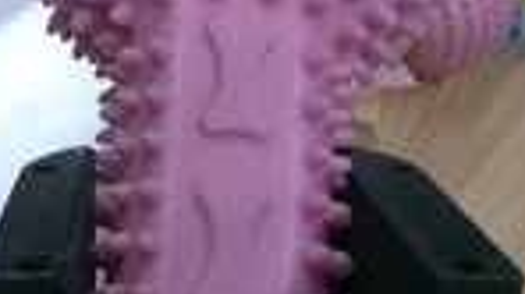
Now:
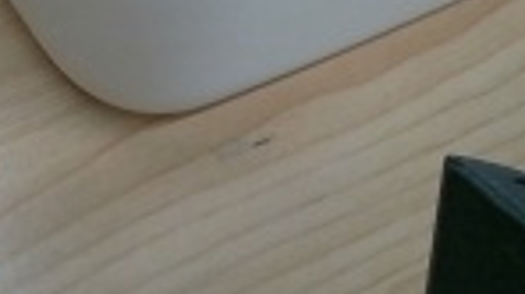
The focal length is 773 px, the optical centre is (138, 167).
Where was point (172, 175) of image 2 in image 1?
out of view
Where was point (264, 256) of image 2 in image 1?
out of view
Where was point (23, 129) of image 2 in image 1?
out of view
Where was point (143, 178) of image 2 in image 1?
out of view
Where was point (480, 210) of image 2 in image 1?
on the gripper
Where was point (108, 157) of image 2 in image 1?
out of view
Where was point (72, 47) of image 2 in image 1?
out of view
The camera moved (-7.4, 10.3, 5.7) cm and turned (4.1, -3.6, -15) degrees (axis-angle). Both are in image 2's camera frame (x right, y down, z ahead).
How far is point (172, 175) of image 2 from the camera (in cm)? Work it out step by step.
In image 1: out of view, so can't triangulate
Estimated depth: about 20.5 cm
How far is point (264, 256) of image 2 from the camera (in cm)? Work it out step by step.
In image 1: out of view, so can't triangulate
Estimated depth: about 19.8 cm
